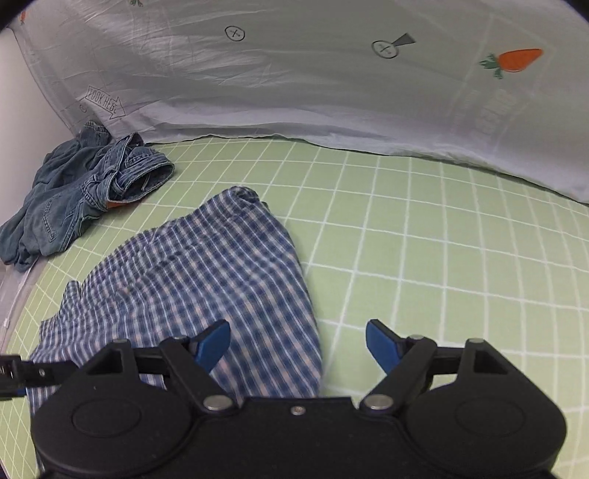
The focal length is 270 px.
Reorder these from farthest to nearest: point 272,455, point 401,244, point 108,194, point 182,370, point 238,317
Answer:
1. point 108,194
2. point 401,244
3. point 238,317
4. point 182,370
5. point 272,455

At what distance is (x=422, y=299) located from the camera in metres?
0.193

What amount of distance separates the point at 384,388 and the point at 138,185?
16.01 inches

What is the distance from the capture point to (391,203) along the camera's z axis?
255mm

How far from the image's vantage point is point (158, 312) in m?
0.196

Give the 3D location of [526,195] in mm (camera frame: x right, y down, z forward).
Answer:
(260, -71, 234)

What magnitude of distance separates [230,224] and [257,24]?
0.253 m

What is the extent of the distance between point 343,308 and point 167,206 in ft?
0.827

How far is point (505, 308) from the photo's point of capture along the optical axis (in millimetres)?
172

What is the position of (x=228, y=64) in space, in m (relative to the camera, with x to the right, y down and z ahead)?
(-0.104, -0.270, 0.307)

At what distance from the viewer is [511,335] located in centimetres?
15.8

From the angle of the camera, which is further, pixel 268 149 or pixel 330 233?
pixel 268 149

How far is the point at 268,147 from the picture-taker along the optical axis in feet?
1.155

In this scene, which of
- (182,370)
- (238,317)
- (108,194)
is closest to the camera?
(182,370)

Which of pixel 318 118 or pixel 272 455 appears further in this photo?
pixel 318 118

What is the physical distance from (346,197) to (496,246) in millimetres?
156

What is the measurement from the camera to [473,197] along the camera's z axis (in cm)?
24.4

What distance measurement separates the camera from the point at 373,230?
239mm

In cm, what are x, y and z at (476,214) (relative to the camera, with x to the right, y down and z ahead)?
(17.3, -4.1, 23.1)

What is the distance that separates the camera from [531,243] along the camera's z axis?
199mm

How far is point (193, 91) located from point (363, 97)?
0.881 feet

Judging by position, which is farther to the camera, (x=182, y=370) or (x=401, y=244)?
(x=401, y=244)

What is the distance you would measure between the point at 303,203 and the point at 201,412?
9.38 inches
